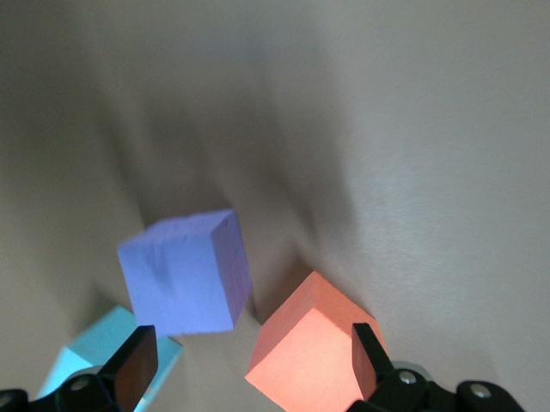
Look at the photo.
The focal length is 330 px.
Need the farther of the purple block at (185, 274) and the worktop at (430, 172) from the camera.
The worktop.
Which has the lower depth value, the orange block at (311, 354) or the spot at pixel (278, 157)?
The orange block at (311, 354).
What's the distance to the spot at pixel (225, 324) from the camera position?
190 millimeters.
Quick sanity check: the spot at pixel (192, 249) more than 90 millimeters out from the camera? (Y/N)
Y.
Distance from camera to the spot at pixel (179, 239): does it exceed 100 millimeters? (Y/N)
Y.
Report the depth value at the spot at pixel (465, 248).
221 millimeters.
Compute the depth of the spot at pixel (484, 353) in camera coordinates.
232 millimeters.
